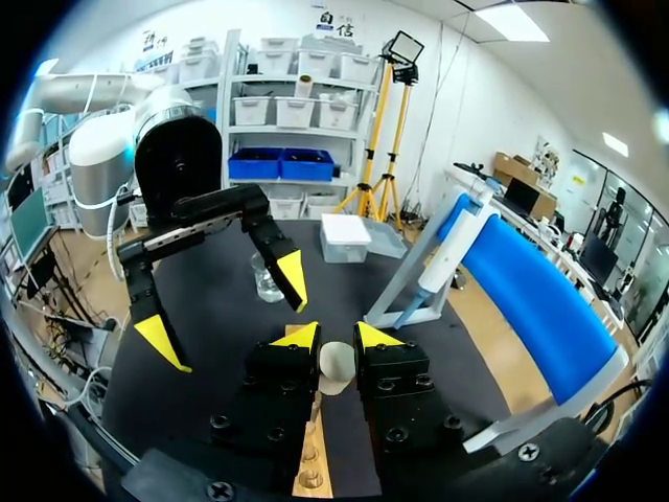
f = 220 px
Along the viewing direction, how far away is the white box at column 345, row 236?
It's 50.6 centimeters away.
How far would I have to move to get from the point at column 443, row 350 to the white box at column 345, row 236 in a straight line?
Approximately 32.4 centimeters.
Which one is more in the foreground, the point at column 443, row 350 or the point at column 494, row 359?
The point at column 443, row 350, I think.
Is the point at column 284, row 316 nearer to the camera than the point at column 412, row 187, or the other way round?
That would be the point at column 284, row 316.
